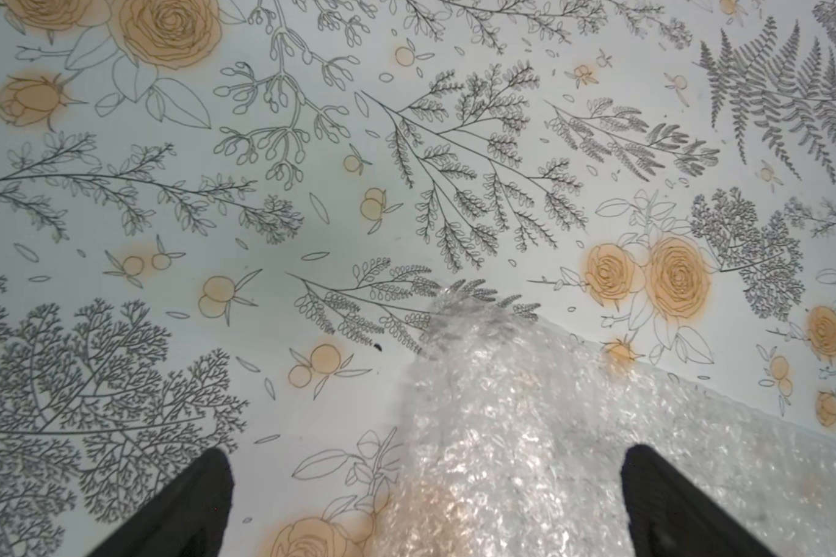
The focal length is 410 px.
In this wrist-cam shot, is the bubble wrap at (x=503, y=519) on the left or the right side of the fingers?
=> Pretty sure it's right.
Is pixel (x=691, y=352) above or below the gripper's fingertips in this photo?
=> In the photo, pixel (x=691, y=352) is above the gripper's fingertips.
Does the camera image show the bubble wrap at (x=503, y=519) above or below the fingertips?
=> In the camera image, the bubble wrap at (x=503, y=519) is below the fingertips.
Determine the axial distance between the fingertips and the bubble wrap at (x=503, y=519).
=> 41 millimeters or so.
